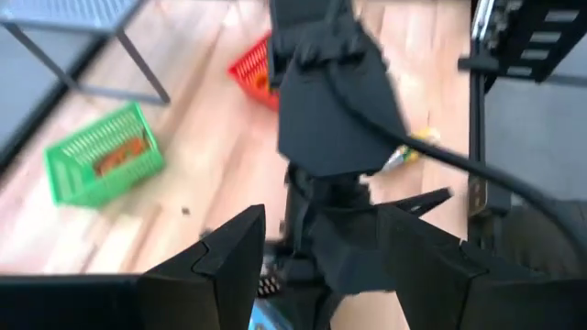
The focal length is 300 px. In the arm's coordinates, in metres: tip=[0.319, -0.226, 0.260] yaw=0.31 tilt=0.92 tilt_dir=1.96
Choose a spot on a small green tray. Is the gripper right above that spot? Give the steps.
Small green tray: at (84, 189)
Spot straight below the gripper: (330, 290)
Gap right in the image ≈ -0.321 m
Gap up in the image ≈ 0.146 m
Image right, in the arm's axes = (cos(yaw), sin(yaw)) = (cos(0.31), sin(0.31)) = (0.952, 0.305)
Image up, in the arm's axes = (-sin(yaw), cos(yaw)) = (-0.305, 0.952)
Move = gap right × image right + gap up × image up = -0.321 × (0.952, 0.305) + 0.146 × (-0.305, 0.952) = (-0.350, 0.041) m
Goal = tip + move = (0.319, -0.226) + (-0.350, 0.041) = (-0.031, -0.185) m
Length of the move = √((-0.350)² + 0.041²) = 0.352 m
Lined up (within 0.02 m)? 0.352 ≥ 0.02, so no
